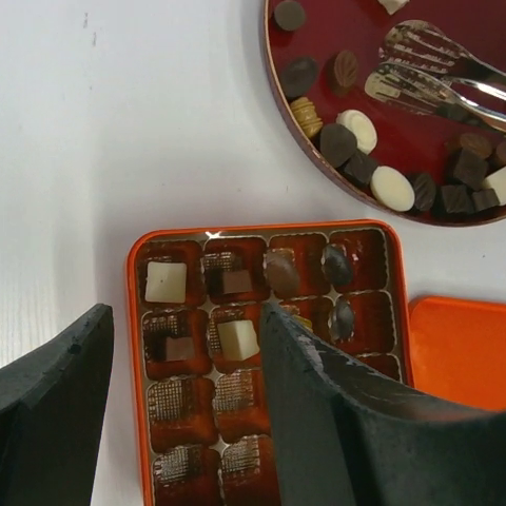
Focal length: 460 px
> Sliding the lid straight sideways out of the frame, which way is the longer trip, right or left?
Left.
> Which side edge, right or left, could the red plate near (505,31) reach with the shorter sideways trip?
Right.
